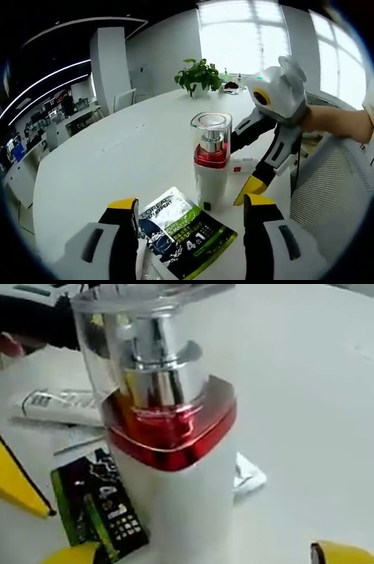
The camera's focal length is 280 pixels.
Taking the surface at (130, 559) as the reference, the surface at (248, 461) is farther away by 5.8 cm.
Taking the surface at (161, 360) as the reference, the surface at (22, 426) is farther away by 23.3 cm.
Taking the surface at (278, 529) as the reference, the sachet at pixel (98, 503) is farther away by 2.7 cm.
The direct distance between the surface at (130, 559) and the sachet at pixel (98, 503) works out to 5.6 cm.
